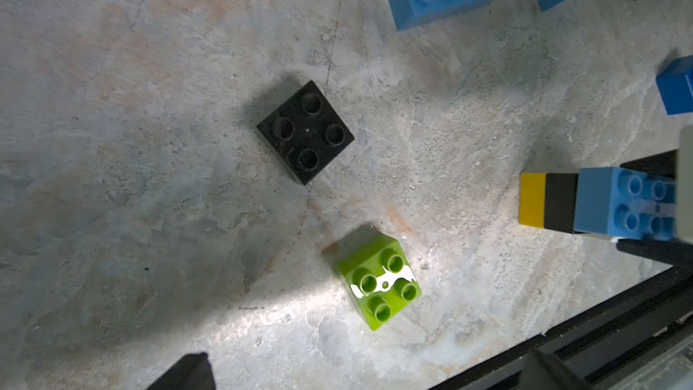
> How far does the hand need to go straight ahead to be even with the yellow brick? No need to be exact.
That'd be 5 inches.
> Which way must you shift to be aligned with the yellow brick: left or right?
Pretty sure it's right.
